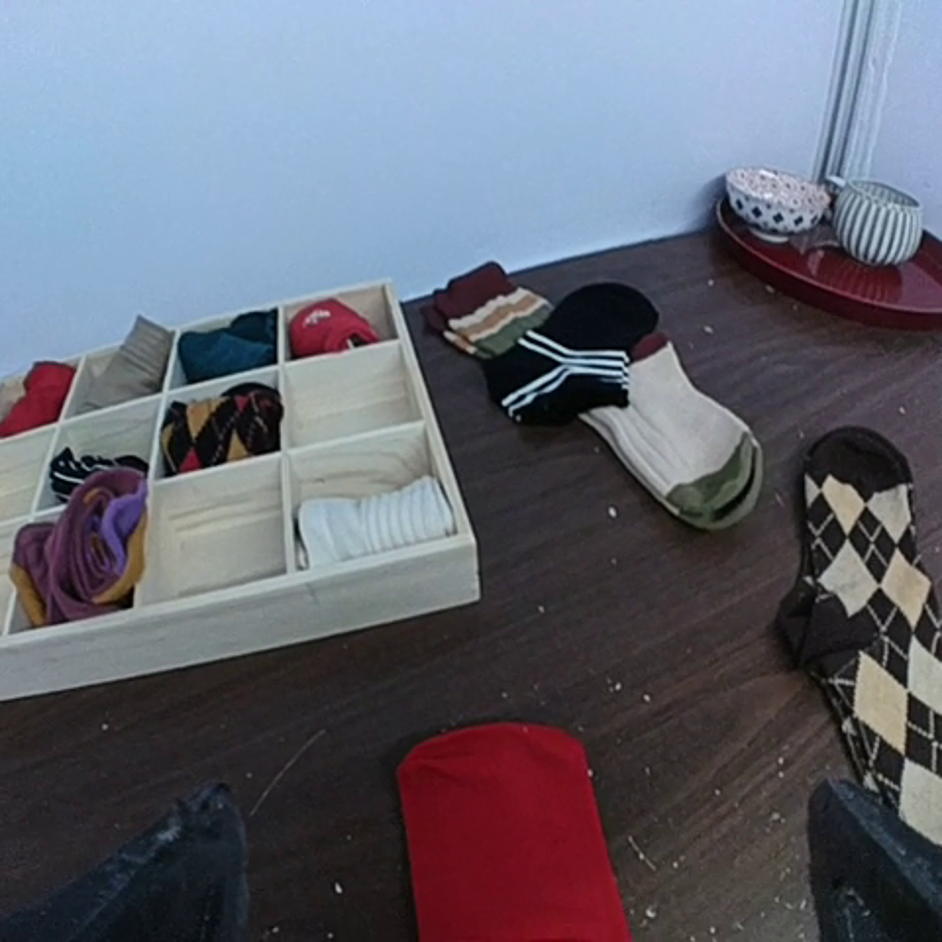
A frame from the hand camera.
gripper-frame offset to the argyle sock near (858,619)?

Right 0.174 metres, down 0.108 metres, forward 0.196 metres.

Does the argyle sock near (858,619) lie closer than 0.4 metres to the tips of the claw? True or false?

True.

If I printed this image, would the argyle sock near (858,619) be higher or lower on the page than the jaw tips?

Higher.

